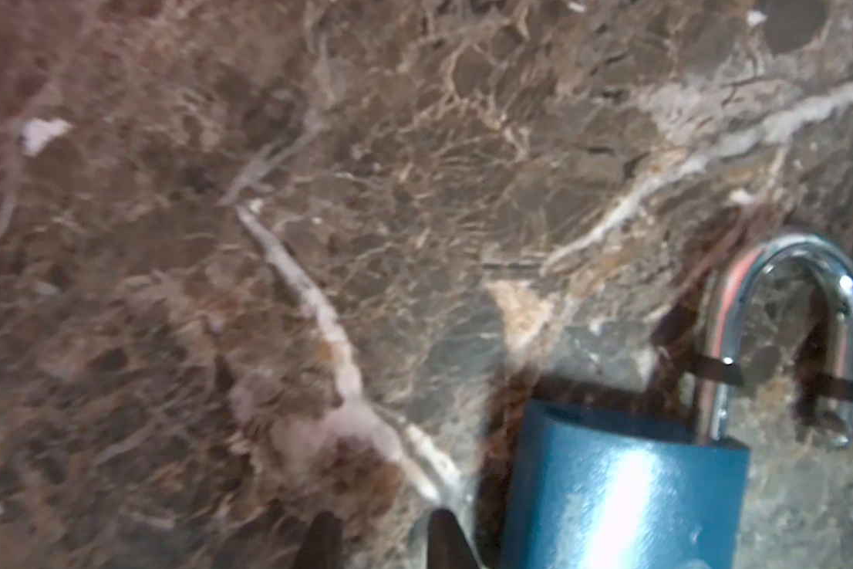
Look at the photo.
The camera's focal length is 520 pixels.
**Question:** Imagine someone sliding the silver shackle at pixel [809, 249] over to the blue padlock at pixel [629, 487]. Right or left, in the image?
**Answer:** Left.

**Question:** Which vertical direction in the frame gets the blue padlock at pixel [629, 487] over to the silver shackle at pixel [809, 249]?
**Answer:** Up.

